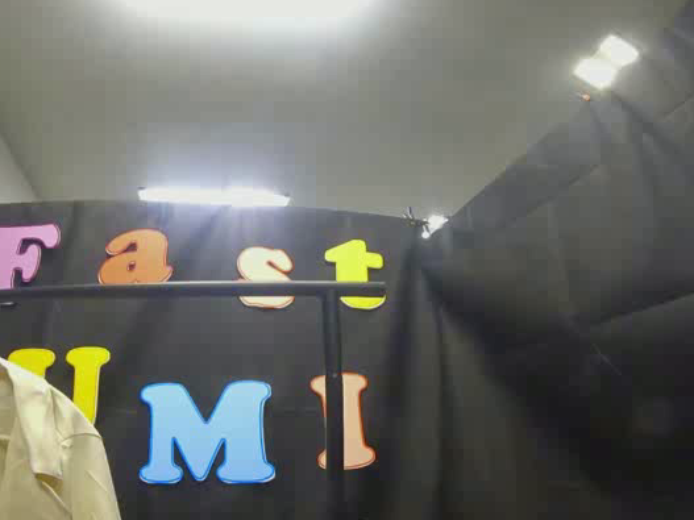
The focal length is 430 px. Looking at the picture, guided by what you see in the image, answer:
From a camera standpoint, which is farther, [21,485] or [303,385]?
[303,385]

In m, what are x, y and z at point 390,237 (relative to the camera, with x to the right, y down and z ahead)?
(0.156, -0.094, 1.499)

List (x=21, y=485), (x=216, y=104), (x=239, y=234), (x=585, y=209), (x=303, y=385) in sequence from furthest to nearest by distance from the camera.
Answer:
(x=216, y=104) → (x=239, y=234) → (x=303, y=385) → (x=585, y=209) → (x=21, y=485)

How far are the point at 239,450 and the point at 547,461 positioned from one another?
2.381 feet

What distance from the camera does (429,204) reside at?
3.350 meters

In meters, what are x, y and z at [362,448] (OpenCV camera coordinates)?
(0.057, 0.540, 0.982)

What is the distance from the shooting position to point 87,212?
4.056 ft

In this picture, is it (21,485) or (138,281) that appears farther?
(138,281)

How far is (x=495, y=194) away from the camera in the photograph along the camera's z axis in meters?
1.096

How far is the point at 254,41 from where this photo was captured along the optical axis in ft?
6.374

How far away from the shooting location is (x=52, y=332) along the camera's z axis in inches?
37.01

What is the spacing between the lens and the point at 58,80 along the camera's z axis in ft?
5.978

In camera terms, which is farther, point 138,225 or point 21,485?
point 138,225

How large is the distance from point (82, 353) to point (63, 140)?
6.911 ft

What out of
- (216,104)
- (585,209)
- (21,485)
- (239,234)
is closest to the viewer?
(21,485)

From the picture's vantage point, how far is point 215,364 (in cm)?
102.6

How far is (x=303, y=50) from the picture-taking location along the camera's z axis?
2041 millimetres

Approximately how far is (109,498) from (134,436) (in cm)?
55.1

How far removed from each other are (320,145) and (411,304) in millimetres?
1791

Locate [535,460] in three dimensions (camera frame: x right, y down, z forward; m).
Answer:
(0.428, 0.441, 0.741)

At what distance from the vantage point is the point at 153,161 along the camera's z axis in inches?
102.26

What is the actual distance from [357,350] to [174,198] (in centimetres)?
88.9

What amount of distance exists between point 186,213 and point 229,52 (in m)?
1.298
